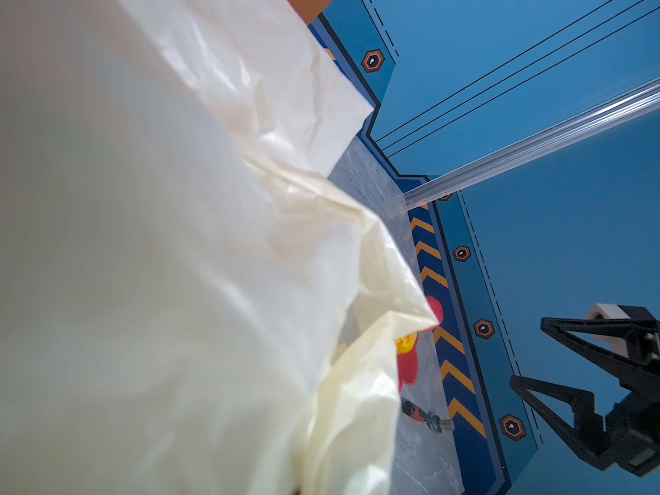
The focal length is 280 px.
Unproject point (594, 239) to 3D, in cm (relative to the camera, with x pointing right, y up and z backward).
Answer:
(59.1, 1.8, -67.5)

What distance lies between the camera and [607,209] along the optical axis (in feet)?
2.23

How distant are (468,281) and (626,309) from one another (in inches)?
18.14

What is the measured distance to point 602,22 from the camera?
0.56 metres

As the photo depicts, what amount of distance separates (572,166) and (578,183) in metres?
0.05

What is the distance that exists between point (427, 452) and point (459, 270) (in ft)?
1.49

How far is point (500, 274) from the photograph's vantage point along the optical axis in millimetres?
754

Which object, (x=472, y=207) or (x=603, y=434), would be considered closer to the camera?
(x=603, y=434)

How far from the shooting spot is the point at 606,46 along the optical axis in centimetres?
60.0

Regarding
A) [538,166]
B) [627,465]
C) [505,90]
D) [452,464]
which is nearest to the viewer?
[627,465]

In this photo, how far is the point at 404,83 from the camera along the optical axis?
2.059 ft

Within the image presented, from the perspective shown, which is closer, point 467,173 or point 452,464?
point 452,464

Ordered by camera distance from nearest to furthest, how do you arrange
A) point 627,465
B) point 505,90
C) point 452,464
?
point 627,465 < point 452,464 < point 505,90

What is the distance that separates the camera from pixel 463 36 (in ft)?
1.83

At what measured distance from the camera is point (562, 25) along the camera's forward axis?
0.56 m

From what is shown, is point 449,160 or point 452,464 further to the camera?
point 449,160

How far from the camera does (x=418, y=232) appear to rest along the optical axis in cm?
92.3

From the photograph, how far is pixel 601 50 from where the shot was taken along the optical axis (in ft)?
1.99

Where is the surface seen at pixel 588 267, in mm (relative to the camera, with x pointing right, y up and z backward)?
(568, -41, -664)

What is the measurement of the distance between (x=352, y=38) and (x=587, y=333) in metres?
0.56

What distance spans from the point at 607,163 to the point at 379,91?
1.851 ft

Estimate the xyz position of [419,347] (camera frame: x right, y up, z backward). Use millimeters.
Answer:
(193, -203, -629)

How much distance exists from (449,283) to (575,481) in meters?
0.42
